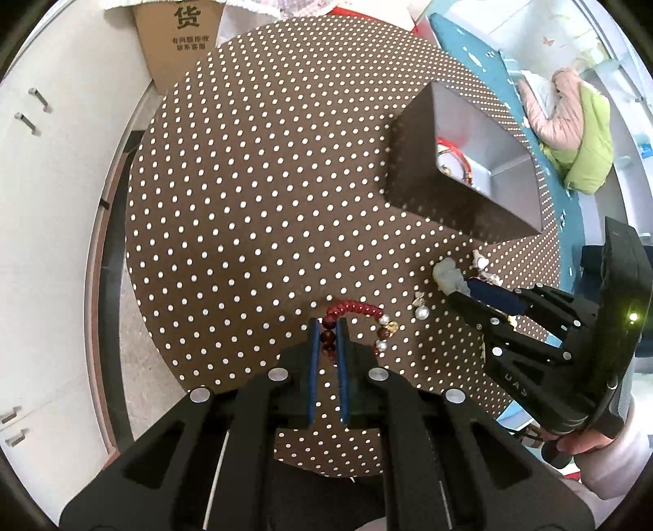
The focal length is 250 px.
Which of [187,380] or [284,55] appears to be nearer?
[187,380]

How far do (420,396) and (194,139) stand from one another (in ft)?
0.724

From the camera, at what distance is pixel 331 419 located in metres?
0.173

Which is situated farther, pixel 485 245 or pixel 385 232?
pixel 485 245

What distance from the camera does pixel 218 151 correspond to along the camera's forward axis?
17.0 centimetres

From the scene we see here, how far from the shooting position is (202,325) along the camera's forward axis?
0.513ft

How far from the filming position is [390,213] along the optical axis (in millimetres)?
203

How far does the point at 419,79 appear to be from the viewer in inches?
9.36

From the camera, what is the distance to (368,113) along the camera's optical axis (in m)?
0.209

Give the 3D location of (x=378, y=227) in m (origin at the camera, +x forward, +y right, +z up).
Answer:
(0.199, 0.042, 0.030)

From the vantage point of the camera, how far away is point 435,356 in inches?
8.03

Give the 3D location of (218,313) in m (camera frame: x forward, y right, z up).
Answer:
(0.161, -0.075, -0.035)

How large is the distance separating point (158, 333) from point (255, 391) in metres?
0.128

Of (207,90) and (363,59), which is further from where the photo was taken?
(363,59)

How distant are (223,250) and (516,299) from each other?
21.0cm

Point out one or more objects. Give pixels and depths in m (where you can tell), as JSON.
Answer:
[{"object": "red bead bracelet", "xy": [358, 307]}, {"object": "pendant", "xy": [447, 273], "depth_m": 0.193}, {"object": "cardboard box", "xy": [179, 36]}]

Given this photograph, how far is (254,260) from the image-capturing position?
17.1 cm

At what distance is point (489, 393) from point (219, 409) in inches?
11.79
